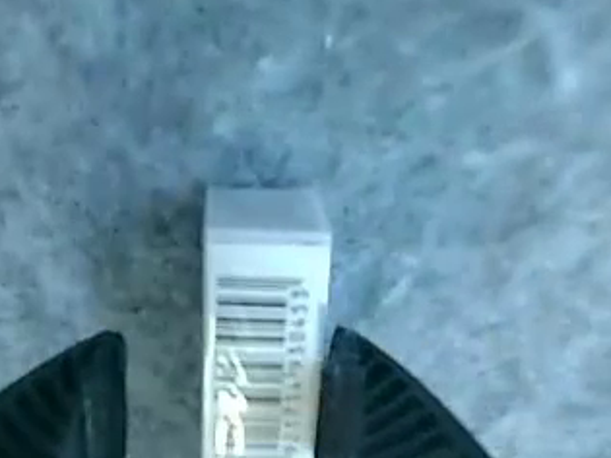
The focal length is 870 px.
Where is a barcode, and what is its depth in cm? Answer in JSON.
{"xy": [260, 336], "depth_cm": 12.1}
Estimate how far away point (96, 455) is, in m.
0.12
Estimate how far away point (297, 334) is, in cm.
12.1
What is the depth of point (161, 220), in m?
0.13
